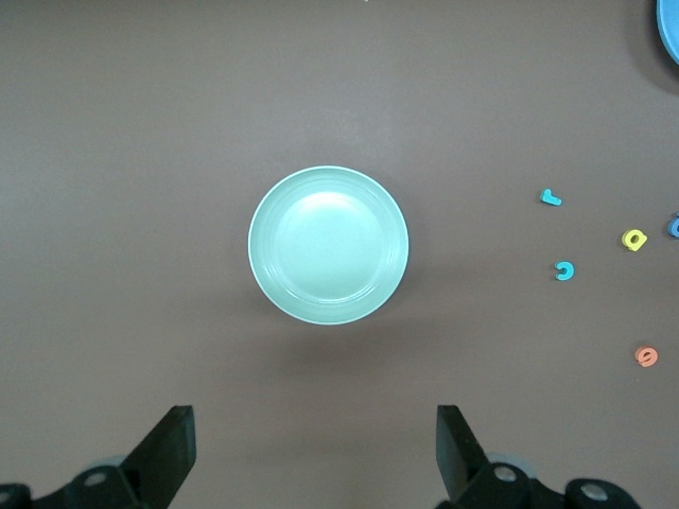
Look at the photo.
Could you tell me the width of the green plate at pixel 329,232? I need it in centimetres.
Roughly 19.5 centimeters.
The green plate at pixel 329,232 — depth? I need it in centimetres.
Roughly 52.1 centimeters.
